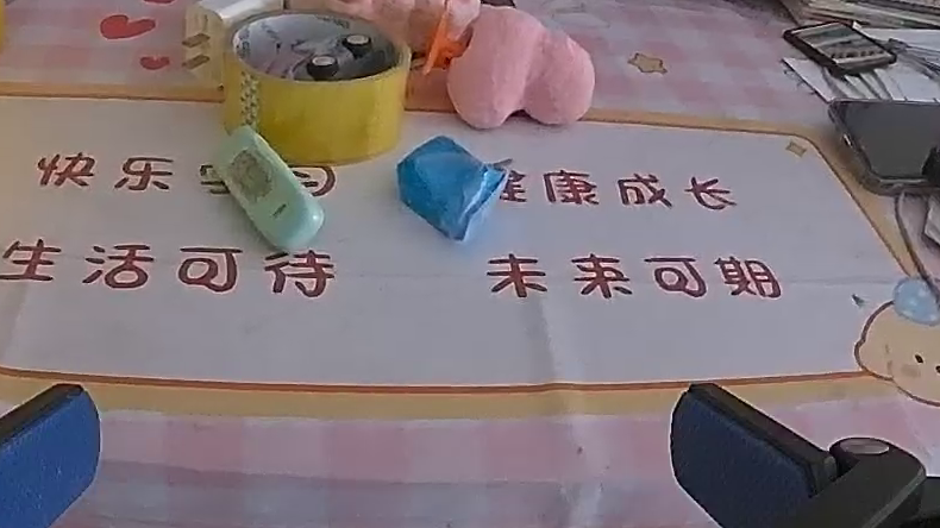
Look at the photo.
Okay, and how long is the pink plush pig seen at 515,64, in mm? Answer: roughly 76mm
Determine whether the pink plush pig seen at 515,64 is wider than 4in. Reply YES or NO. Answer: NO
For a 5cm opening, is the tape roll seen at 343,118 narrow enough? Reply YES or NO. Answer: NO
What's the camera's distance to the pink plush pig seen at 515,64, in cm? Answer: roughly 44cm
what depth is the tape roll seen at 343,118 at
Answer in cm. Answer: roughly 41cm
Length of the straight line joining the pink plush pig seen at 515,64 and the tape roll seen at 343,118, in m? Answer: roughly 0.10m
